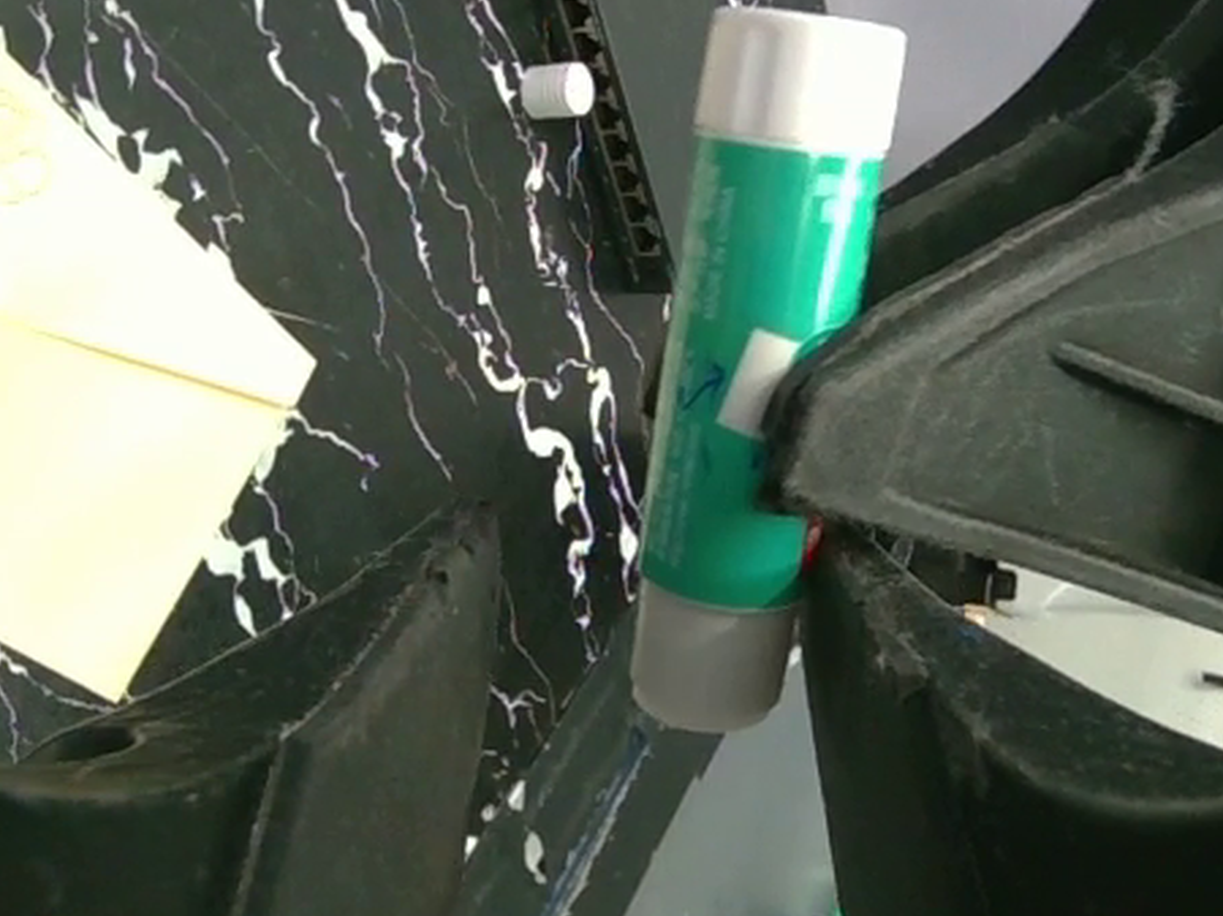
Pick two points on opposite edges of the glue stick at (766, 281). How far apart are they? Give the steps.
Actual size ~ 7.4 cm
Edge pixels: (692, 728), (811, 15)
Apparent size = sqrt((811 - 692)**2 + (728 - 15)**2) = 723 px
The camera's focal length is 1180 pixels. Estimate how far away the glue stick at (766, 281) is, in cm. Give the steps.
Depth = focal length * actual size / apparent size = 1180 * 7.4 / 723 = 12.1 cm
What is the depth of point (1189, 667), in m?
2.956
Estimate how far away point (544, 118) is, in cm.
46.2
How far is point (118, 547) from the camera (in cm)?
30.0
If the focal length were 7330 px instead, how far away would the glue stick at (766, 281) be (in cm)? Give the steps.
Depth = focal length * actual size / apparent size = 7330 * 7.4 / 723 = 75.0 cm
